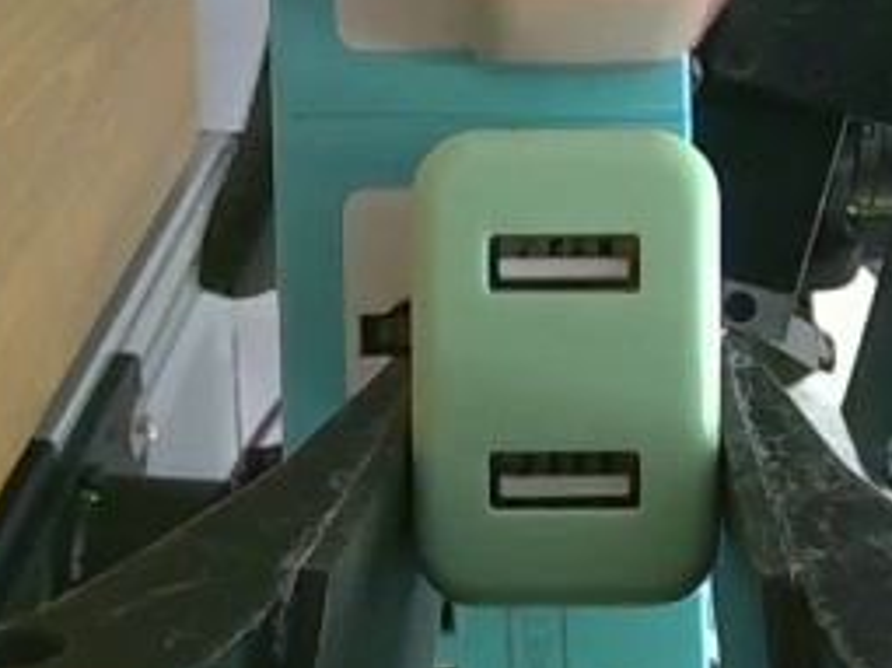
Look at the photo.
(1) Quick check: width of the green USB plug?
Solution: Approximately 2.5 cm
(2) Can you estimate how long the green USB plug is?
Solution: Approximately 3.9 cm
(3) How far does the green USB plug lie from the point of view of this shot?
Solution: Approximately 11.2 cm
